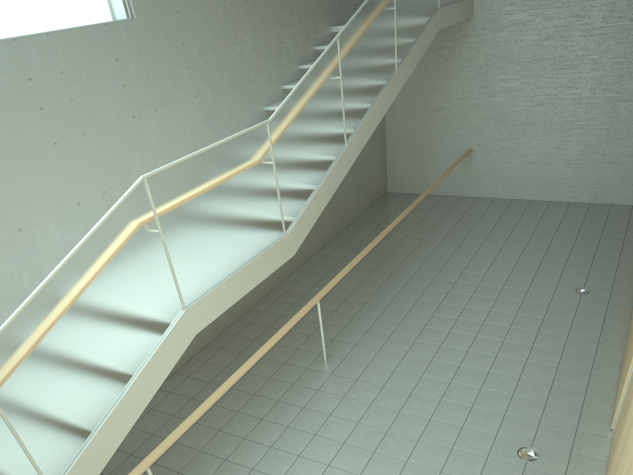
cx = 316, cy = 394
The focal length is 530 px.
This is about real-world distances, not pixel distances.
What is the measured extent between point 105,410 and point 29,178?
2.24 m

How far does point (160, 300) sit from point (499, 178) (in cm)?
794

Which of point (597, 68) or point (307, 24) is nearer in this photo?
point (307, 24)

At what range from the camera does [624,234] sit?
26.2ft

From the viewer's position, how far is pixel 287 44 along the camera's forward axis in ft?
22.7

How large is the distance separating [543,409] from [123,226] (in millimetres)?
4081

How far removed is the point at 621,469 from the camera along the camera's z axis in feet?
9.88

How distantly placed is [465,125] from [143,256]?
7.85 m

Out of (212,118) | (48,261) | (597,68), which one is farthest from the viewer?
(597,68)

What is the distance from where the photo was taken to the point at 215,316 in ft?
14.6

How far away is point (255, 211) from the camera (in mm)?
4632

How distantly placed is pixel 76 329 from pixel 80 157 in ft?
7.62

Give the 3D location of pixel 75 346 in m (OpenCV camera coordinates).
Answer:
(-1.53, -0.31, 3.33)

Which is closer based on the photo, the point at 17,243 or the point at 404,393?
the point at 17,243

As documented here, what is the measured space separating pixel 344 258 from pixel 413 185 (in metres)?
3.14

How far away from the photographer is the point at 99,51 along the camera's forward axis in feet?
15.3

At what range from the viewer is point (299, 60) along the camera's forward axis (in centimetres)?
723

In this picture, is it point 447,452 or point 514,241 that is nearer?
point 447,452

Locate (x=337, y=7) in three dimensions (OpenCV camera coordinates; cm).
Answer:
(30, -571, 773)

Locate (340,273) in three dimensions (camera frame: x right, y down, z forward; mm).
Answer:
(284, -1406, 6100)

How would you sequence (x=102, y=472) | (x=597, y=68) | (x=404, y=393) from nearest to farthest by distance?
(x=102, y=472), (x=404, y=393), (x=597, y=68)

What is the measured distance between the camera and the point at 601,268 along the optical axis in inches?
285

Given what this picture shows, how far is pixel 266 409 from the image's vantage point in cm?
565
